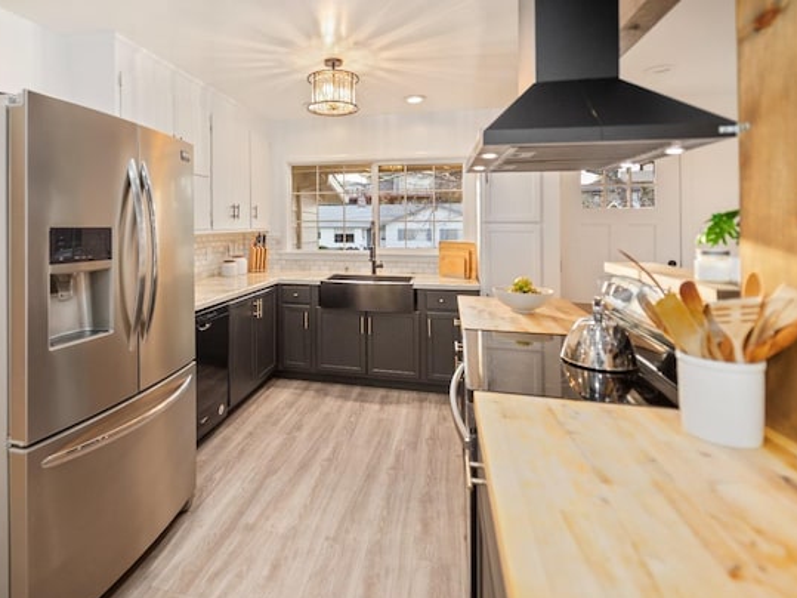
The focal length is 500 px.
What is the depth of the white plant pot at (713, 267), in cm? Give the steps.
Edges: (693, 265), (739, 265)
Real span ≈ 11.9 cm
Span in the image = 739 - 693 = 46 px
Distance = focal length * real span / span in the image = 500 * 11.9 / 46 = 129.3 cm
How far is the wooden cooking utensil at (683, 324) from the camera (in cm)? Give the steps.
Edges: (668, 293), (703, 355)
Real span ≈ 14.4 cm
Span in the image = sqrt((703 - 668)^2 + (355 - 293)^2) = 71 px
Distance = focal length * real span / span in the image = 500 * 14.4 / 71 = 101.4 cm
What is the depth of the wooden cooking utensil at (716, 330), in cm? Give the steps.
Edges: (703, 309), (734, 359)
Real span ≈ 11.6 cm
Span in the image = sqrt((734 - 703)^2 + (359 - 309)^2) = 59 px
Distance = focal length * real span / span in the image = 500 * 11.6 / 59 = 98.3 cm
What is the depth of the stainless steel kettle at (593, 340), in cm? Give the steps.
Edges: (560, 352), (634, 352)
Real span ≈ 23.6 cm
Span in the image = 634 - 560 = 74 px
Distance = focal length * real span / span in the image = 500 * 23.6 / 74 = 159.5 cm
